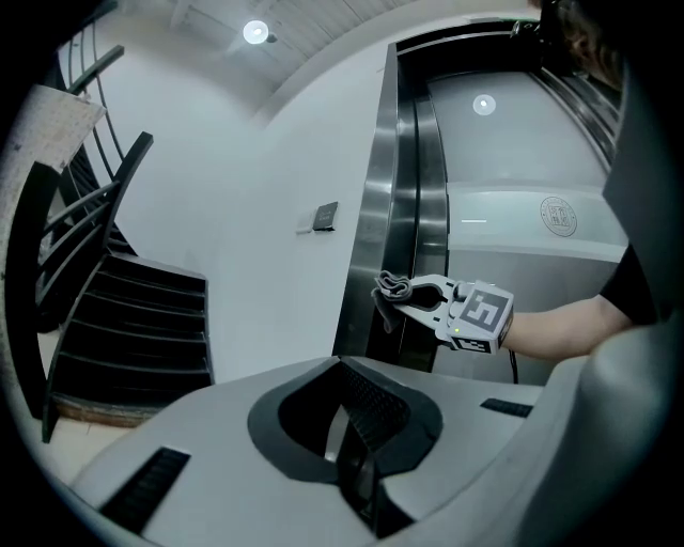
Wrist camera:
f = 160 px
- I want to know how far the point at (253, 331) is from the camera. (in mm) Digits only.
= 636
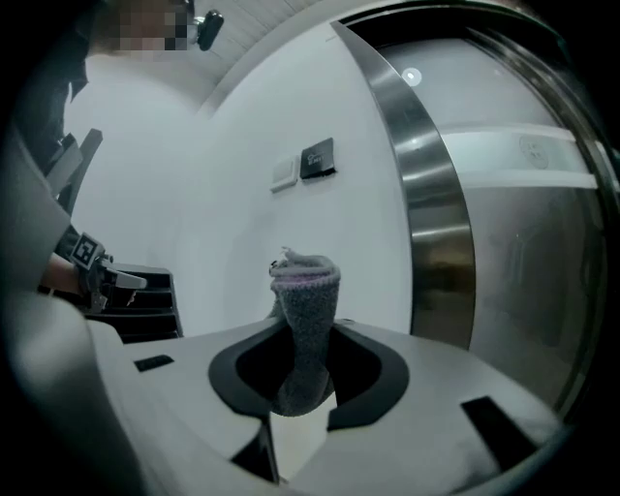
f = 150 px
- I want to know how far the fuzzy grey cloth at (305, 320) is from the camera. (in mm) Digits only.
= 81
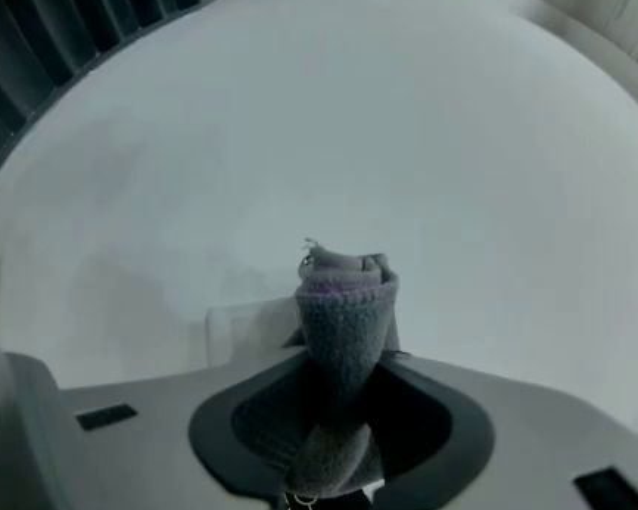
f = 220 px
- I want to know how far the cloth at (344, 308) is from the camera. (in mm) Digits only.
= 75
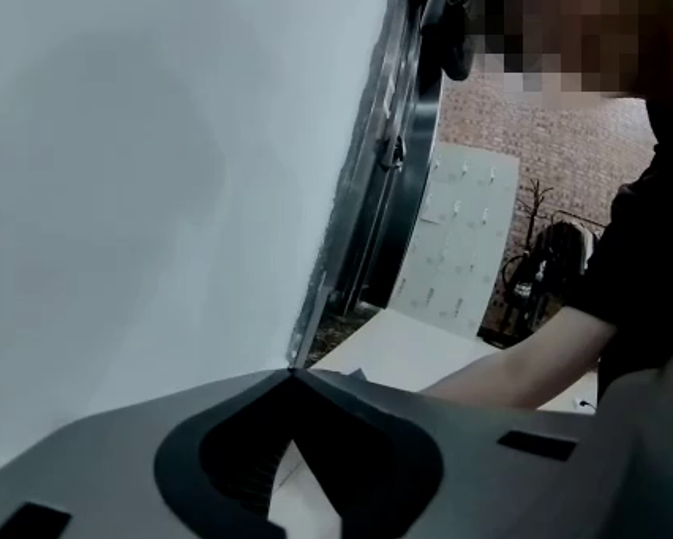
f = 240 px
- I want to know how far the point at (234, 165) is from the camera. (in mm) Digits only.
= 235
